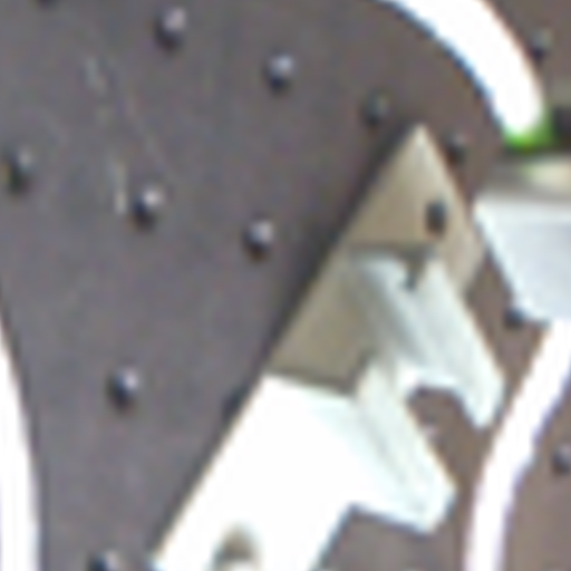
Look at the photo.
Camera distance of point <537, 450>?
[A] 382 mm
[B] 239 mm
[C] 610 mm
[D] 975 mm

[B]

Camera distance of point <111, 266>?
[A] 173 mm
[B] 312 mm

[A]

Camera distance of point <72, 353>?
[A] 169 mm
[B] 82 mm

[A]

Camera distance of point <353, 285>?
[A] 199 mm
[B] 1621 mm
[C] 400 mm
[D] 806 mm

[A]

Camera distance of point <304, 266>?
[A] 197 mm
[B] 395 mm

[A]

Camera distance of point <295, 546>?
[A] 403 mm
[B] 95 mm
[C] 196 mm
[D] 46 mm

[C]

